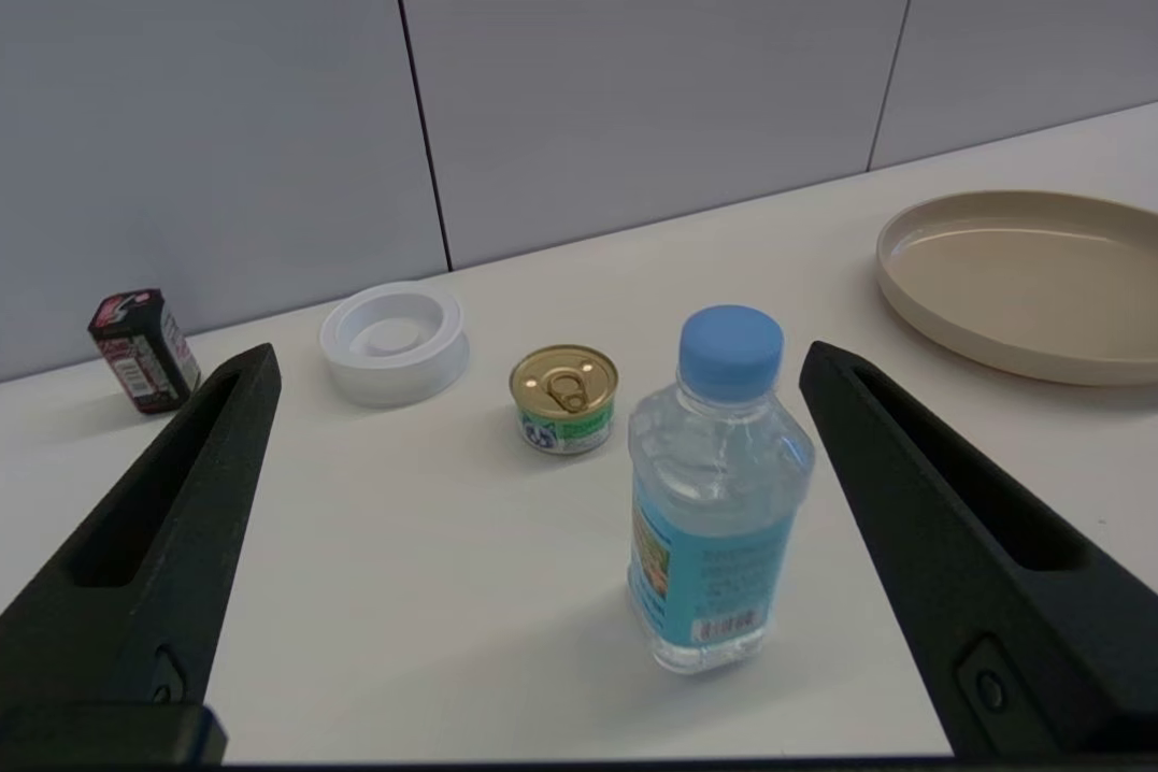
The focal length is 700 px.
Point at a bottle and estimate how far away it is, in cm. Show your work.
Position in the image: (724, 453)
Edges: (633, 488), (806, 489)
Span in pixels = √((806 − 633)² + (489 − 488)²) = 173 px
Real span ≈ 6.1 cm
Distance = focal length × real span ÷ span in pixels = 700 × 6.1 ÷ 173 = 24.7 cm
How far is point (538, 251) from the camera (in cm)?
62.2
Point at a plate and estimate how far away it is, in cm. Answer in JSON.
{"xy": [1025, 272], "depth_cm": 50.0}
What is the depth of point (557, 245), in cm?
62.8
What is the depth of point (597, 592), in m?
0.360
